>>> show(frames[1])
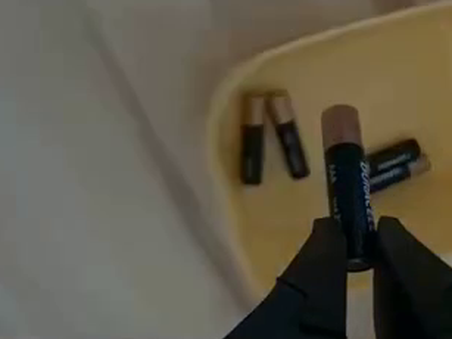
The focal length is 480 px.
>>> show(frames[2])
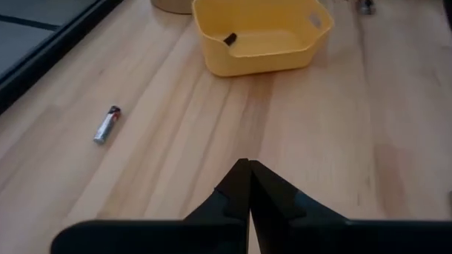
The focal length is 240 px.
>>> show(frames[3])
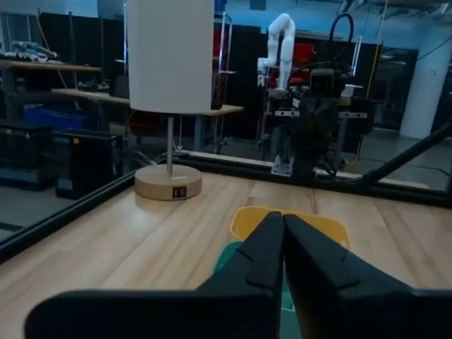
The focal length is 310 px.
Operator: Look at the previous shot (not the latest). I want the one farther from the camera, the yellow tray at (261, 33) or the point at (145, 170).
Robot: The yellow tray at (261, 33).
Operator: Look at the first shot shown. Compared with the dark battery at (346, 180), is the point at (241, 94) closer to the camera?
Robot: No.
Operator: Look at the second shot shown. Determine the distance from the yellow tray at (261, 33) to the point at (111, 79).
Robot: 8 inches.
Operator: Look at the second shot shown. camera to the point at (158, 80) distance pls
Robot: 11 inches.
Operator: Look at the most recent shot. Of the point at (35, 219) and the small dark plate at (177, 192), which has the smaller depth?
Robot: The small dark plate at (177, 192).
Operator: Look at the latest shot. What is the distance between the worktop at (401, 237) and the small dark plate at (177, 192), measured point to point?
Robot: 17 inches.
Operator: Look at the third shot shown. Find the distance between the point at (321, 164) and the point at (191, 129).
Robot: 101 inches.
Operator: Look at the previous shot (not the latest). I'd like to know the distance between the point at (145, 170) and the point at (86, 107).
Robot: 4 inches.
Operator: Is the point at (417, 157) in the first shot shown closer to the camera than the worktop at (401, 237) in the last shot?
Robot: Yes.
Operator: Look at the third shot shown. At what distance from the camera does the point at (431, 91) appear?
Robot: 158 inches.
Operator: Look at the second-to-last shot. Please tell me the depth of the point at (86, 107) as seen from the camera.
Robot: 10 inches.
